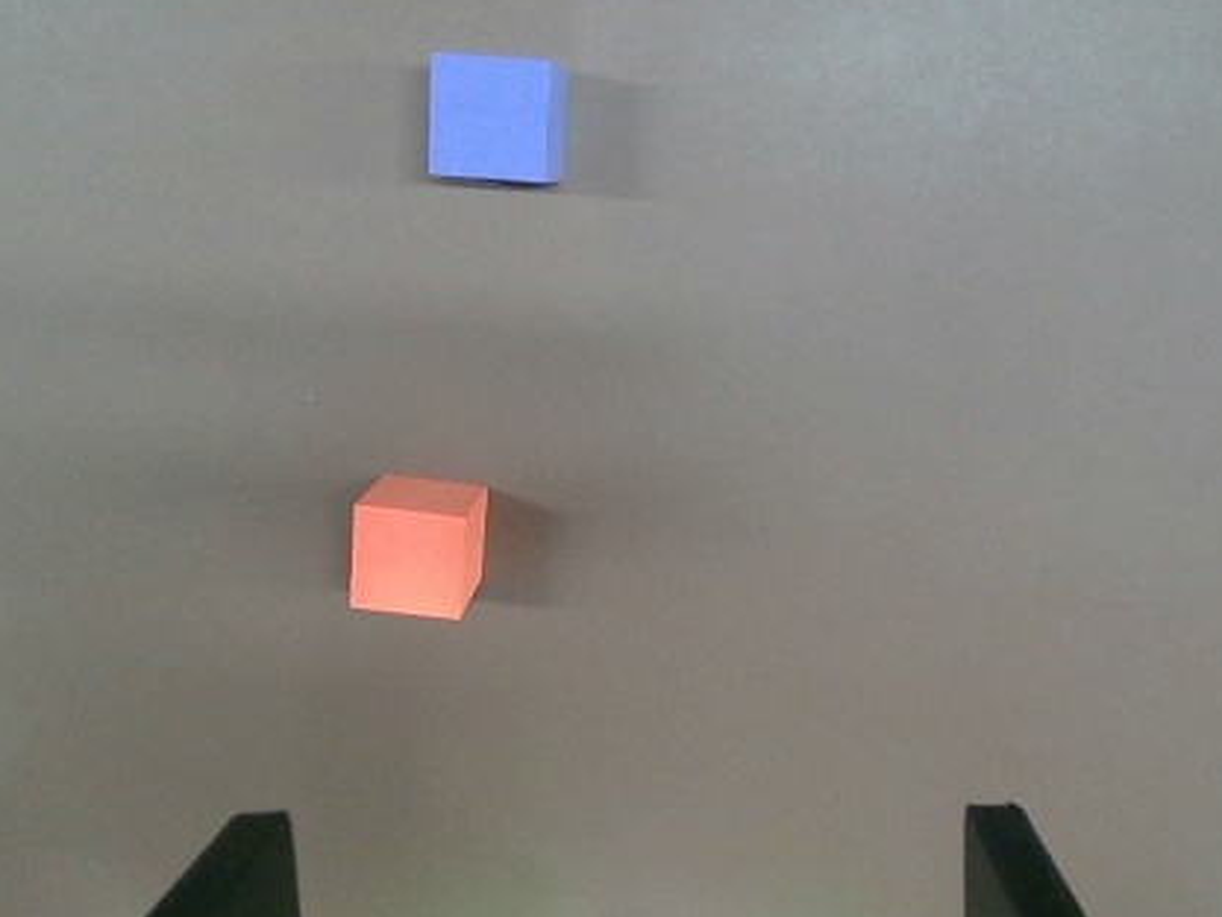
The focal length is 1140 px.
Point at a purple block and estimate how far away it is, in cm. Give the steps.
Position in the image: (492, 113)
Edges: (495, 183), (500, 56)
Apparent size = √((500 − 495)² + (183 − 56)²) = 127 px
Actual size ≈ 6.2 cm
Distance from the camera = focal length × actual size ÷ apparent size = 1140 × 6.2 ÷ 127 = 55.7 cm
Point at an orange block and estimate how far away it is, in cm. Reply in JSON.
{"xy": [418, 548], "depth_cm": 62.5}
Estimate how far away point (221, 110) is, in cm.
63.3
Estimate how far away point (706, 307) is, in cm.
64.8
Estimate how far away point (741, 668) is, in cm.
69.9
